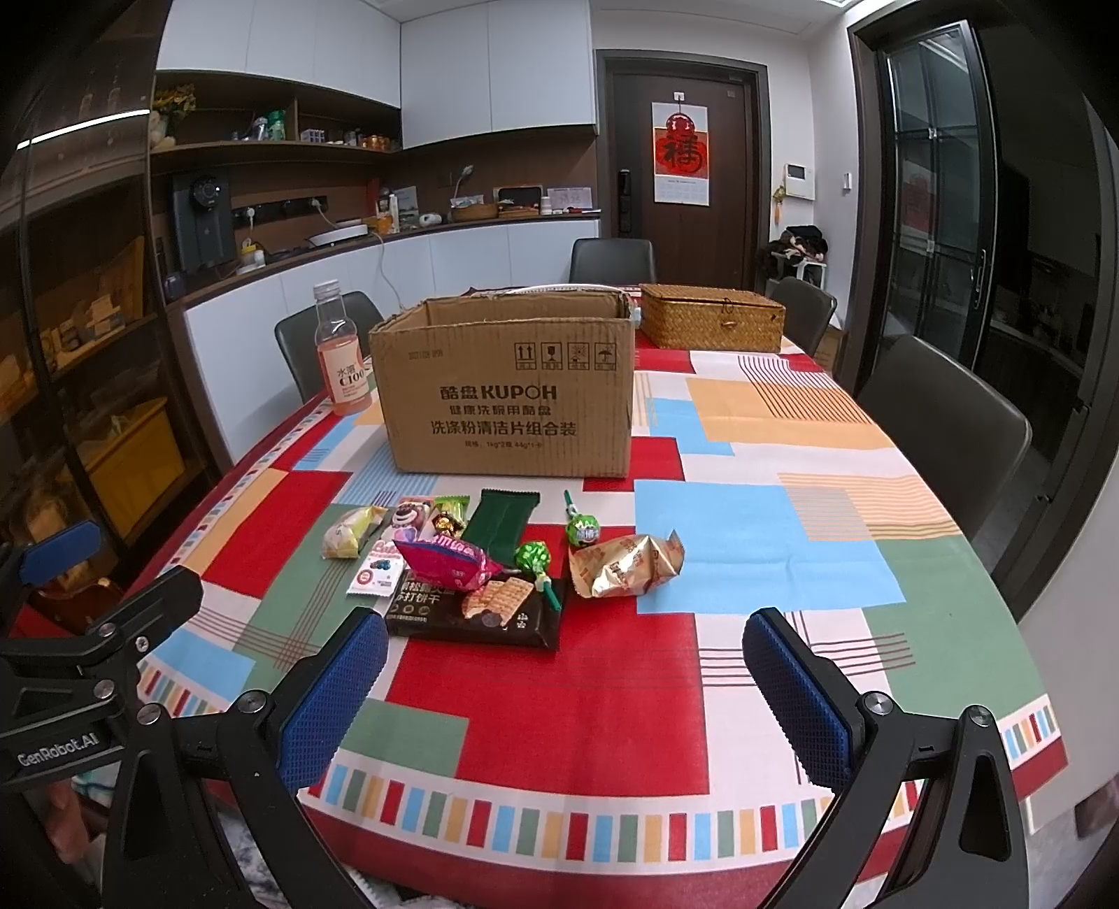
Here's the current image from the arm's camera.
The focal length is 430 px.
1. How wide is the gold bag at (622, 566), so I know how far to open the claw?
Approx. 41 mm.
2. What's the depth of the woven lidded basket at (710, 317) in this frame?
Approx. 682 mm.
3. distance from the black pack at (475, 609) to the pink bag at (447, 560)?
Approx. 44 mm.
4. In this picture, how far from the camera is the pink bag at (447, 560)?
Approx. 241 mm.
